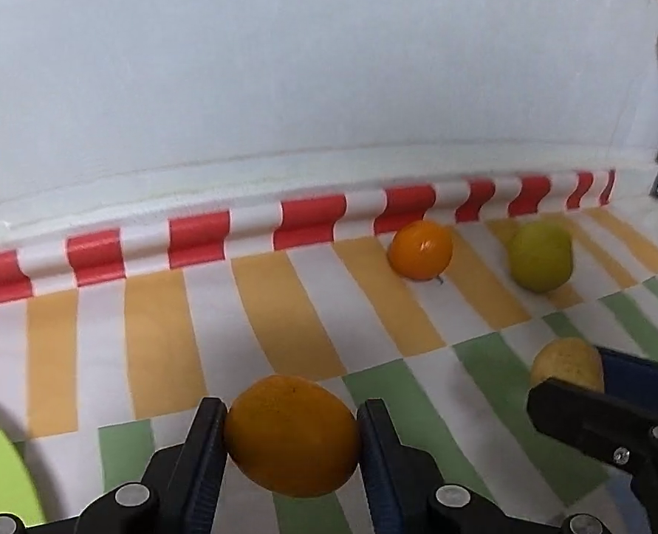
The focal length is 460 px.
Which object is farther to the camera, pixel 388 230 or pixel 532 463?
pixel 388 230

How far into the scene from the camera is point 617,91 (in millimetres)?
376

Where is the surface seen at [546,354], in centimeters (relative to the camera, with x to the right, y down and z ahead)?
(7.4, 2.8, 13.9)

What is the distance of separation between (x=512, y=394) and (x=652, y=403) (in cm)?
11.1

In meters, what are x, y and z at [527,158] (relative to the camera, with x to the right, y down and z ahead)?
(0.182, -0.100, 0.378)

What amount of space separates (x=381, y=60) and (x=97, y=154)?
7.40 inches

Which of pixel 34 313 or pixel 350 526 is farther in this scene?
pixel 34 313

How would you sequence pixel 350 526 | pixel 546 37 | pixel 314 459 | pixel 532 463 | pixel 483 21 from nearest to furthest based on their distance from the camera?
pixel 314 459
pixel 350 526
pixel 532 463
pixel 483 21
pixel 546 37

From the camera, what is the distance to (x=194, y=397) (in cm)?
21.0

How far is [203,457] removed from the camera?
0.297 feet

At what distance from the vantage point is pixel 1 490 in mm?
137

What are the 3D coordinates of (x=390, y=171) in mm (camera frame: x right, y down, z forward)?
(45, -70, 325)

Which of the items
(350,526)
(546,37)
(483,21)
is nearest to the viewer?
(350,526)

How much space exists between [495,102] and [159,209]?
0.266 m

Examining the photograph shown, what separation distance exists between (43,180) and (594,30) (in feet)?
1.484

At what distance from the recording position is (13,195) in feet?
0.748

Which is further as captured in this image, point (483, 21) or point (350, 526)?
point (483, 21)

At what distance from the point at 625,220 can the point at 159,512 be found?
494 millimetres

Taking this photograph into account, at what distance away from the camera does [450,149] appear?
342 mm

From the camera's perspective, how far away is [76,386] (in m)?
0.204

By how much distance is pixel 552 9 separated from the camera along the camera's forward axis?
0.956 ft

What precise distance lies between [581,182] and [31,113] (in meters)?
0.457

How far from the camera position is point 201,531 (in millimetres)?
75
